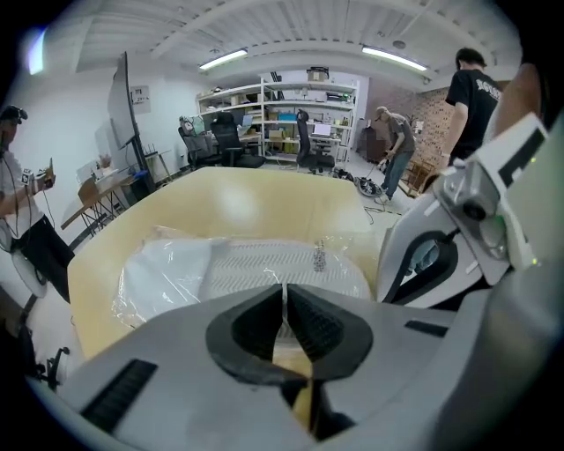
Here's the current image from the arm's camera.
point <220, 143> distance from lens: 1515 mm
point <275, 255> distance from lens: 149 mm
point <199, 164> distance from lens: 1729 mm
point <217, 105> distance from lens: 2802 mm
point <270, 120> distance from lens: 2561 mm
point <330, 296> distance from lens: 77 mm
